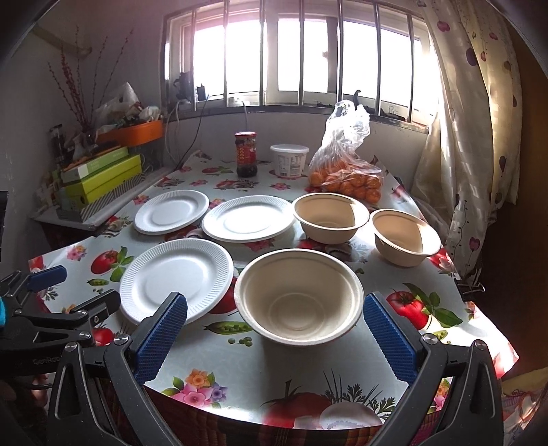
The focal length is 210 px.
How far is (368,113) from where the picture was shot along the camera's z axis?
2.059 ft

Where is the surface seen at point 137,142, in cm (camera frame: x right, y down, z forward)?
(-50.0, -33.4, 60.5)

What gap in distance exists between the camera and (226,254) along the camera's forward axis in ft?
0.986

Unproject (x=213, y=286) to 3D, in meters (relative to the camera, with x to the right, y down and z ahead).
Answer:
(-0.076, 0.068, 0.256)

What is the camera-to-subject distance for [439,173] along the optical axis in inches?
22.25

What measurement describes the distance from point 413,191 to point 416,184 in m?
0.035

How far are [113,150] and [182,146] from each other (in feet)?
0.989

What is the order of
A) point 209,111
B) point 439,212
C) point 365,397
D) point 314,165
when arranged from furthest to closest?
point 209,111
point 439,212
point 314,165
point 365,397

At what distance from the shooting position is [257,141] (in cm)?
73.3

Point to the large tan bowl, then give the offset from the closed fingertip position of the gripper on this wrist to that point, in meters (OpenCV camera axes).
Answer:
(297, 299), offset (0.028, 0.045, 0.120)

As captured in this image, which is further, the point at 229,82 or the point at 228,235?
the point at 229,82

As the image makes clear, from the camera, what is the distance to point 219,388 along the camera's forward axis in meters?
0.154

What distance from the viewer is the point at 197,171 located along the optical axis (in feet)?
2.337

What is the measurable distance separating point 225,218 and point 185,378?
0.303m

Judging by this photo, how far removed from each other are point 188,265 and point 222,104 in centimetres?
66.8

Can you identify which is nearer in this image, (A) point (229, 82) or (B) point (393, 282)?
(B) point (393, 282)

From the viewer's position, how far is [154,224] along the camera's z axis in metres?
0.393

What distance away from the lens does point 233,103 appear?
0.688 metres
